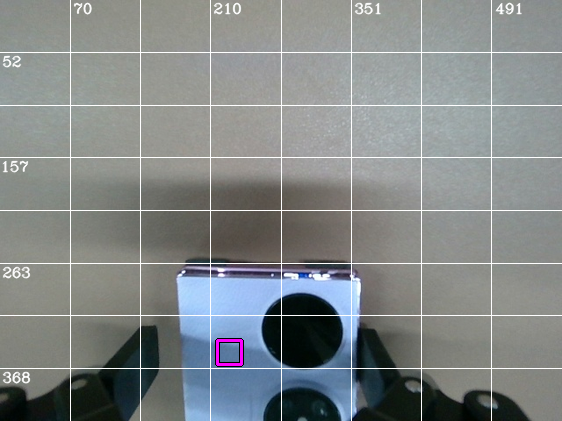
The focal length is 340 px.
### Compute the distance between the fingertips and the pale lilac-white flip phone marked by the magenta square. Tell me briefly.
Looks like 2.6cm.

